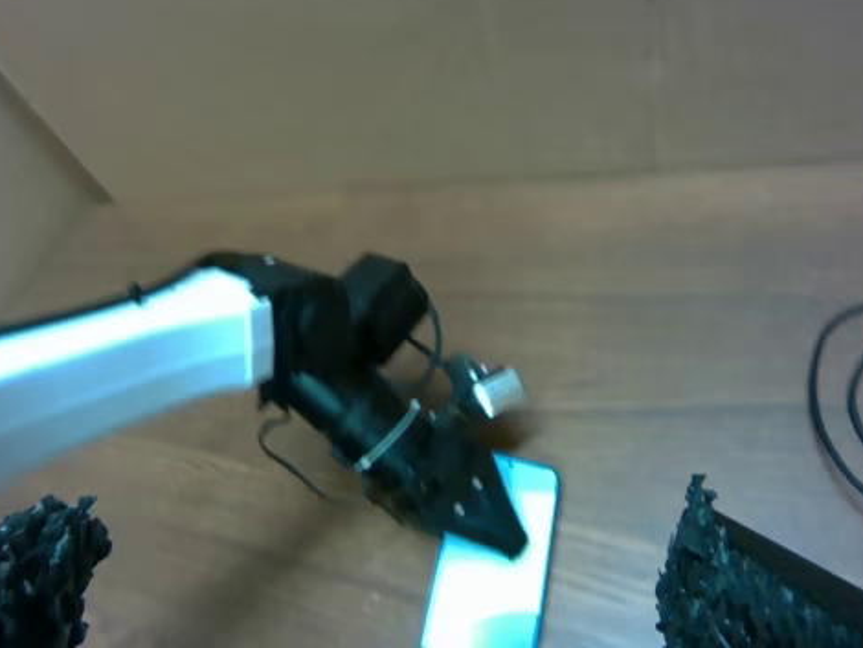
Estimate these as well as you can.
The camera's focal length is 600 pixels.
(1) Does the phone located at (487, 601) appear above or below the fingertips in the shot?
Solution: below
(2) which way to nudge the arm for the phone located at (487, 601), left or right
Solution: right
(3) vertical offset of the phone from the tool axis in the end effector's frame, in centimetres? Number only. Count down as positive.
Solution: +29.1
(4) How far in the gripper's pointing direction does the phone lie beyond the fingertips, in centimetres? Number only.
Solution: 22.9
